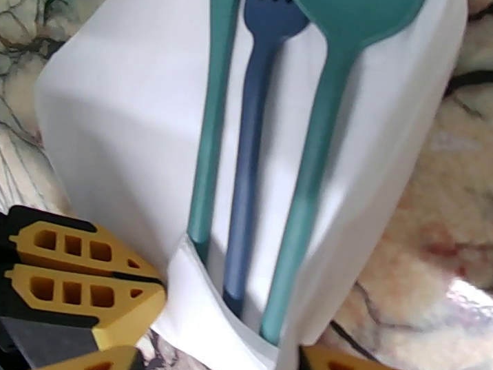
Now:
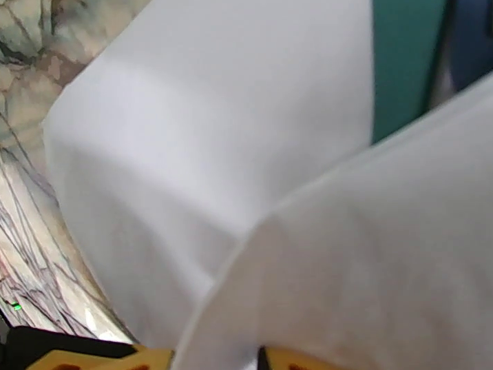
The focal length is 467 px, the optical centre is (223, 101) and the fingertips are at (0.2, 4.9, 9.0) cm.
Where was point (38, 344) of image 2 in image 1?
[28, 216]
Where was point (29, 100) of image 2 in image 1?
[23, 76]
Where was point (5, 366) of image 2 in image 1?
[4, 228]
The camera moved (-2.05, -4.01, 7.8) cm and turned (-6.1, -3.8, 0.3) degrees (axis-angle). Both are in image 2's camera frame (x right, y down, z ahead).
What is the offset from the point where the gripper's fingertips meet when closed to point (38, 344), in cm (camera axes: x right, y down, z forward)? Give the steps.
In image 1: (28, 216)
Lens distortion: too large to triangulate
Estimated depth ≈ 11.1 cm
Right of the camera ≈ -5.3 cm
Down from the camera ≈ 7.0 cm
Offset = (right, down, depth) - fingertips = (-5.3, 7.0, 11.1) - (0.2, 4.9, 9.0) = (-5.5, 2.1, 2.1) cm
Is that point where the fingertips would close? no
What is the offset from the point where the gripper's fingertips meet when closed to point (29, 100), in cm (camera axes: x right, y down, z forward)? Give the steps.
In image 1: (23, 76)
Lens distortion: small
With the camera's turn undone = (23, 76) rotated by (6.1, 3.8, -0.3) degrees = (56, 28)
Parallax in y = 28 - 100 = -72 px
Pixels from centre = 28 - 101 = -73 px
Depth = (focal length * move down - pixels from centre * move ahead) / parallax = (467 * (-4.01) - (-73) * 7.8) / (-72) = (-1872.67 - (-569.4)) / (-72) = -1303.27 / (-72) = 18.1 cm
Right of the camera ≈ -8.1 cm
Down from the camera ≈ 0.0 cm
Offset = (right, down, depth) - fingertips = (-8.1, 0.0, 18.1) - (0.2, 4.9, 9.0) = (-8.3, -4.9, 9.1) cm
Is that point where the fingertips would close? no
